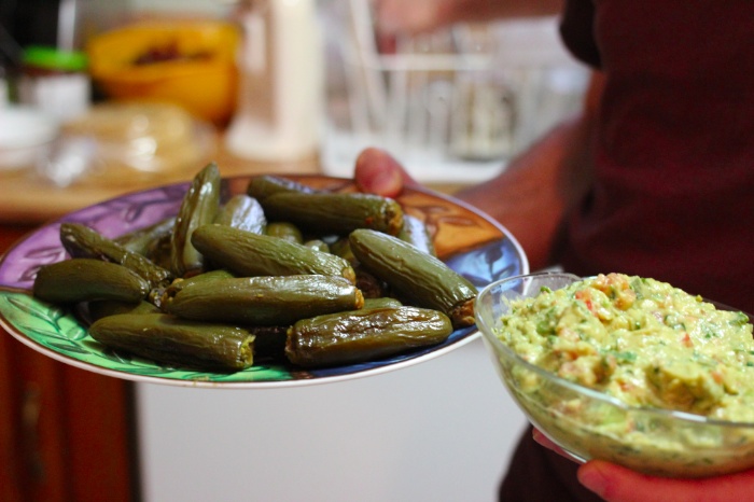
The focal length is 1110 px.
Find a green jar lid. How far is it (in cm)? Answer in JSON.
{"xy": [54, 58], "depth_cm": 128.8}
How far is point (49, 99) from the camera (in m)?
1.27
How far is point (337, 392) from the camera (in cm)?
113.3
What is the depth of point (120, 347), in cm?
69.0
